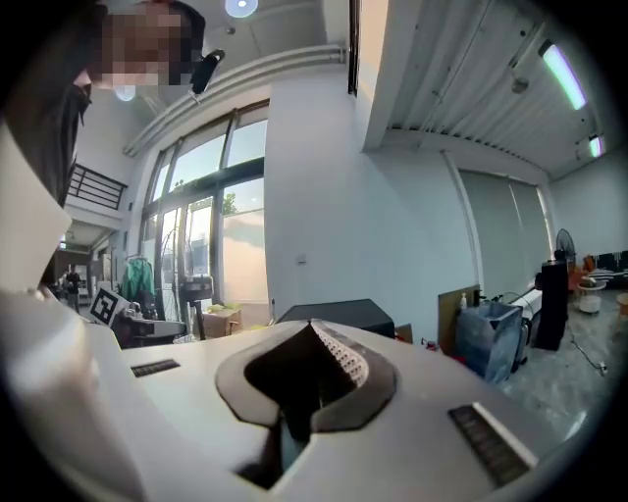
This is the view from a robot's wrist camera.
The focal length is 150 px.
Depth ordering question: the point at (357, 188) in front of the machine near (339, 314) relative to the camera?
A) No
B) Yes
A)

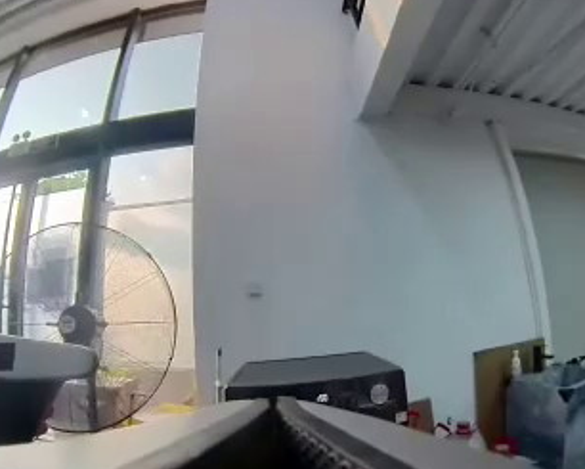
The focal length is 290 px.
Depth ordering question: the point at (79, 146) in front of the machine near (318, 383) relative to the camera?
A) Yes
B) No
B)

